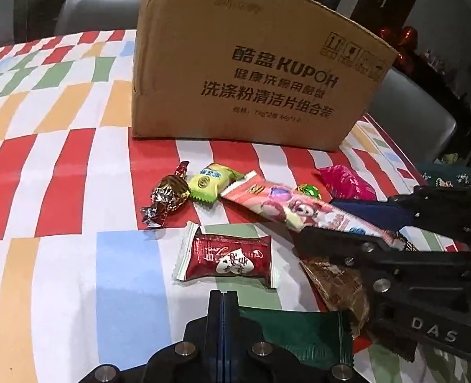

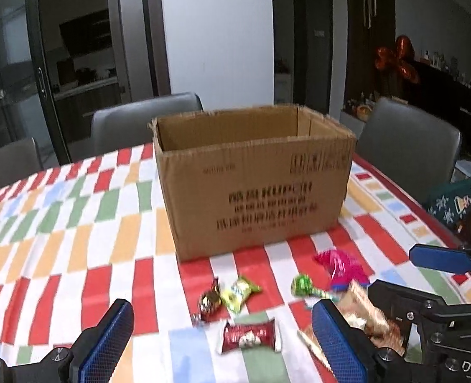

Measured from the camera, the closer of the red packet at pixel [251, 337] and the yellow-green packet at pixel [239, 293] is the red packet.
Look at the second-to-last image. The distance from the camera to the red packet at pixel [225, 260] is 5.4 in.
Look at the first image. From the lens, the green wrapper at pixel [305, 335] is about 4.9 in away.
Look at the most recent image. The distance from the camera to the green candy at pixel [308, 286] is 10.3 in.
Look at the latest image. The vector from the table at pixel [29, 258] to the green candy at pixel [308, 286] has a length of 17.0 in.
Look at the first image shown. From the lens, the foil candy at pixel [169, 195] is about 6.2 in away.
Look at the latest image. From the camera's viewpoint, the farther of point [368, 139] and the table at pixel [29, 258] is point [368, 139].
